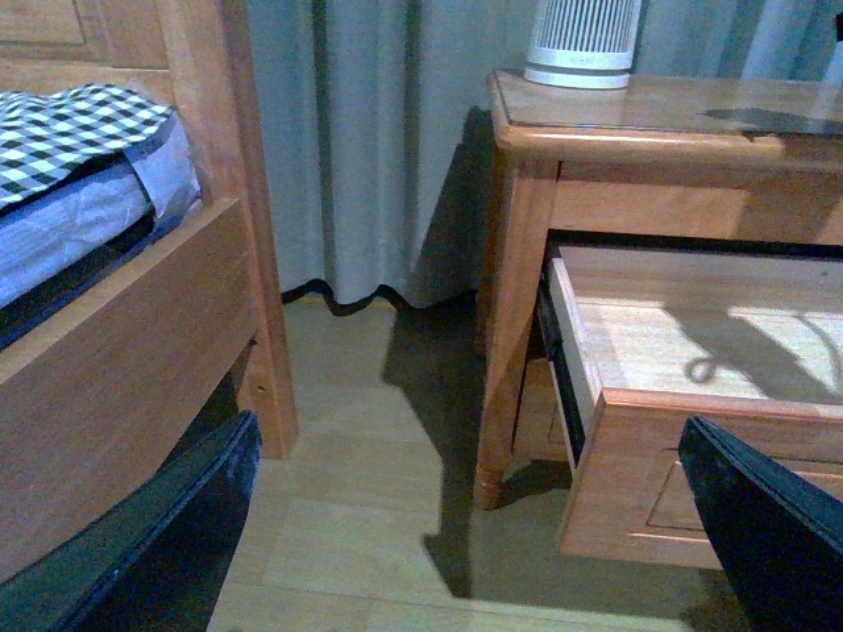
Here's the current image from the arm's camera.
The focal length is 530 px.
### tool tip to the open drawer at (x=685, y=382), distance please
Report lengths in cm.
31 centimetres

### The distance from the gripper fingertips to the nightstand at (x=527, y=263) is what? Report lengths in cm.
39 centimetres

